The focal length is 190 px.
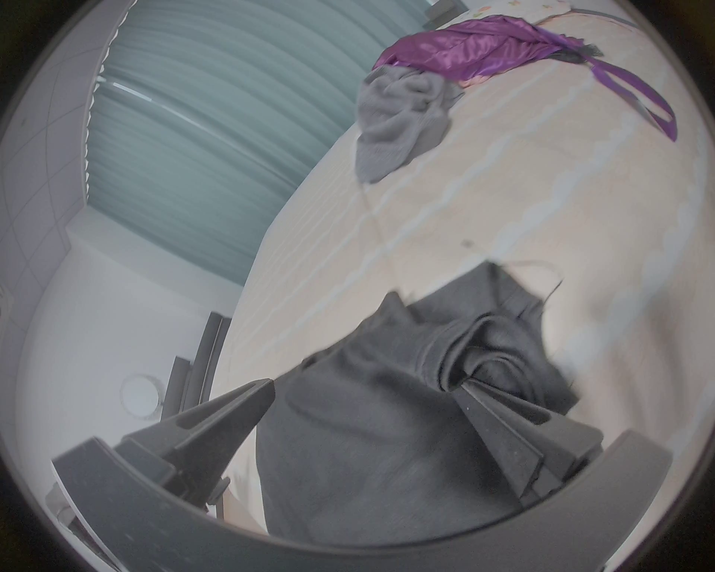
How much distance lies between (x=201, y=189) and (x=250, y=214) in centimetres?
53.2

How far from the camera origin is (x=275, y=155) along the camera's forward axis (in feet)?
4.063

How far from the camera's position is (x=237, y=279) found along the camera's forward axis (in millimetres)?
2283

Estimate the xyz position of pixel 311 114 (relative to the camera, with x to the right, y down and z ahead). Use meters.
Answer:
(-0.318, -1.185, 1.039)

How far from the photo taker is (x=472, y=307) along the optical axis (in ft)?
0.304

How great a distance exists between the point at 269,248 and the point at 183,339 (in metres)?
2.202

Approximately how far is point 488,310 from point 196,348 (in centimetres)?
287.4

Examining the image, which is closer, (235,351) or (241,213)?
(235,351)

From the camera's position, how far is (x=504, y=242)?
10.3 cm

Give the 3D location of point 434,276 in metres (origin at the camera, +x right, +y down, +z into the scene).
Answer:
(0.056, -0.007, 0.135)

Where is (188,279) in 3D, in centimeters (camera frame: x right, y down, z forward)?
(-204.2, -8.8, 188.3)

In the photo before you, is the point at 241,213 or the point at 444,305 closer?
the point at 444,305

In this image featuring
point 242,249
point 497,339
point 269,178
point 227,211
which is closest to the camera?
point 497,339

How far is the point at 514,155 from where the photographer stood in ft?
0.368

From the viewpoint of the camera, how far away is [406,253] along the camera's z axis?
0.549 ft

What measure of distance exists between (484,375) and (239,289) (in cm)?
279.4

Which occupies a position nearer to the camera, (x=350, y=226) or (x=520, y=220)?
(x=520, y=220)

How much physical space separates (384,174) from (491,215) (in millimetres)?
188

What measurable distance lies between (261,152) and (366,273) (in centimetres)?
160.4

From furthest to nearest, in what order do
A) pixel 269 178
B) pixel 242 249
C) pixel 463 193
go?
pixel 242 249, pixel 269 178, pixel 463 193

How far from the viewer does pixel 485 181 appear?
129mm

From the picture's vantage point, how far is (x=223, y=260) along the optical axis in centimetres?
200.8

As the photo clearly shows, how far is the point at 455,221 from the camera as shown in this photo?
139 millimetres
